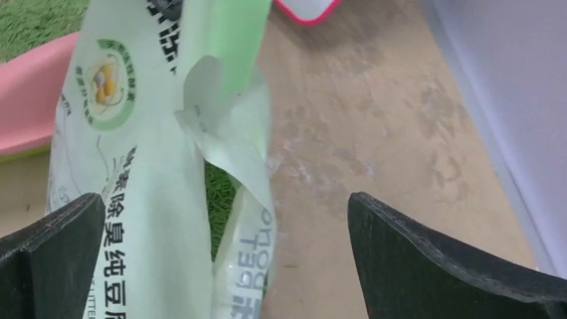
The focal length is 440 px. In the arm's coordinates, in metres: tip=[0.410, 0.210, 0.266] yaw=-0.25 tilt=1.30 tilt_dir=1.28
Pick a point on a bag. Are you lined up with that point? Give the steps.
Bag: pixel (163, 109)
Going straight down, the gripper lands at: (214, 223)
Error right in the image ≈ -0.024 m
Error up in the image ≈ 0.055 m
Image right, in the arm's axes = (cos(yaw), sin(yaw)) = (cos(-0.25), sin(-0.25)) = (0.969, -0.247)
Image up, in the arm's axes = (-sin(yaw), cos(yaw)) = (0.247, 0.969)
Move = error right · image right + error up · image up = -0.024 · (0.969, -0.247) + 0.055 · (0.247, 0.969) = (-0.010, 0.059) m
Goal = tip + move = (0.410, 0.210) + (-0.010, 0.059) = (0.400, 0.269) m
Distance to move = √((-0.010)² + 0.059²) = 0.060 m
Lined up (within 0.02 m)? 0.060 ≥ 0.02, so no
